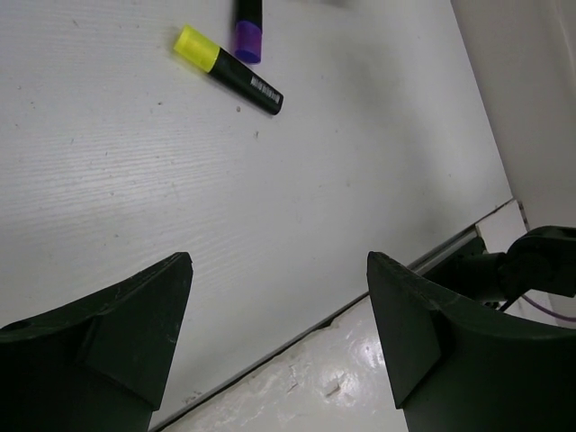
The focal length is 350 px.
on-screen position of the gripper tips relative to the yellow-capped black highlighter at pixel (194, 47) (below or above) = below
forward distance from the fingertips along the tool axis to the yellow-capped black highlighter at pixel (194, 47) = 202mm
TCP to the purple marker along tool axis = 245mm
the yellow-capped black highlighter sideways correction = left 70mm
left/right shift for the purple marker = left 31mm
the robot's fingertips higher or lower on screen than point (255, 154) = lower
